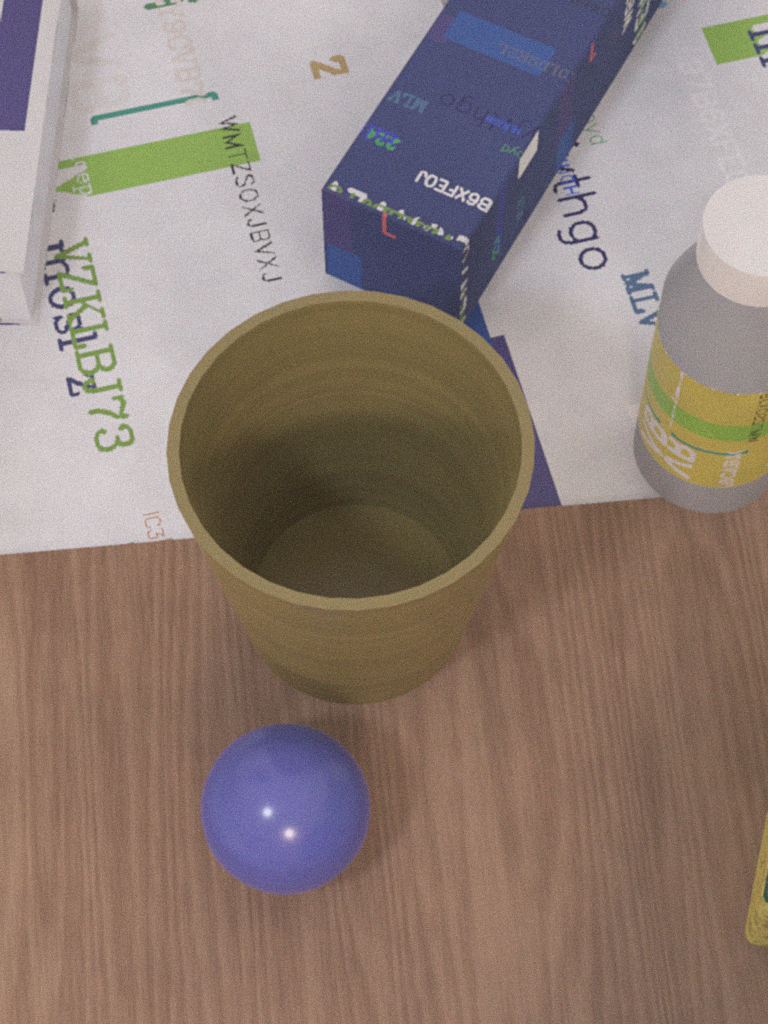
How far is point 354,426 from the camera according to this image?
1.888 feet

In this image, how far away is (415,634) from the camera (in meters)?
0.526

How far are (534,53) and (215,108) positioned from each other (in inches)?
4.23

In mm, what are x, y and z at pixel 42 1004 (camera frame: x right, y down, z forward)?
(-86, 124, 541)

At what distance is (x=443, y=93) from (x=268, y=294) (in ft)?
0.259

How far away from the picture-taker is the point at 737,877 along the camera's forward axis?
0.556 m

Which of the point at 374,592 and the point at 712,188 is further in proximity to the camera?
the point at 712,188

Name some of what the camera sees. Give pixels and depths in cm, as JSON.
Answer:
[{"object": "cup", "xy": [351, 484], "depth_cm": 59.6}]

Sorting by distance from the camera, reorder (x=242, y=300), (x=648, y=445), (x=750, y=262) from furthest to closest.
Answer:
1. (x=242, y=300)
2. (x=648, y=445)
3. (x=750, y=262)

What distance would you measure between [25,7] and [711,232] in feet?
0.822

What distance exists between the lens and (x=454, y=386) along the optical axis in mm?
547

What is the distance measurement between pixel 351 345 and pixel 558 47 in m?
0.138

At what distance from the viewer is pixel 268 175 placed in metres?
0.663

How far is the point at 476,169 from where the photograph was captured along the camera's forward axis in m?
0.610

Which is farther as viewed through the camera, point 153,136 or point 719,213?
point 153,136

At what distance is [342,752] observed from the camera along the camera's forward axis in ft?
1.761

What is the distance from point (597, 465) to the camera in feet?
2.017

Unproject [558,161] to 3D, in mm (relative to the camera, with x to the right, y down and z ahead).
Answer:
(53, -107, 658)
